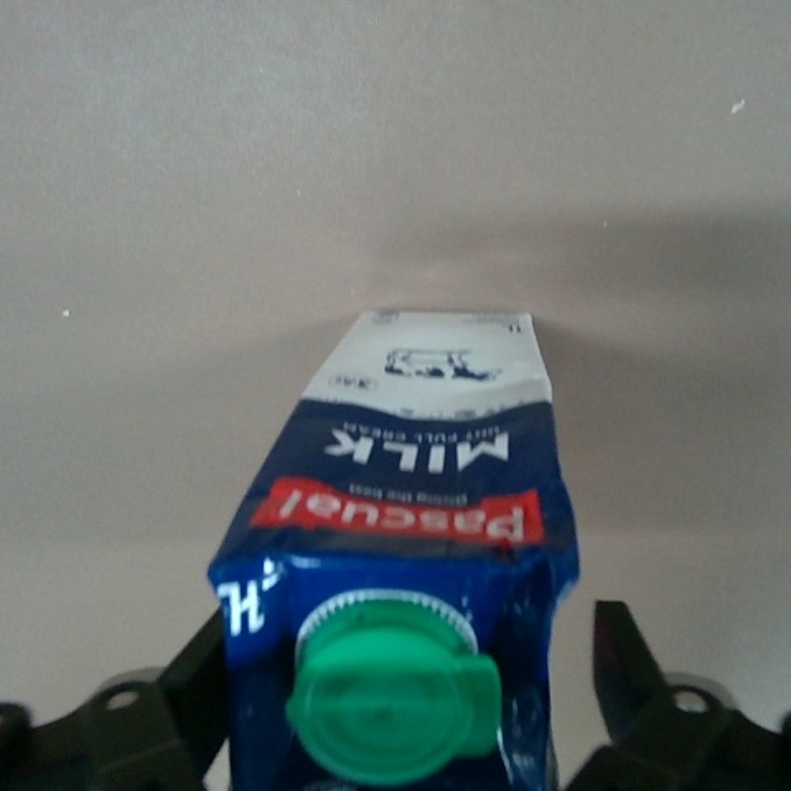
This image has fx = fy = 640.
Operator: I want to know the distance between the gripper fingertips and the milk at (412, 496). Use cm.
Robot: About 5.3 centimeters from the milk at (412, 496).
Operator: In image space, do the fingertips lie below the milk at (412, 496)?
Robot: Yes.
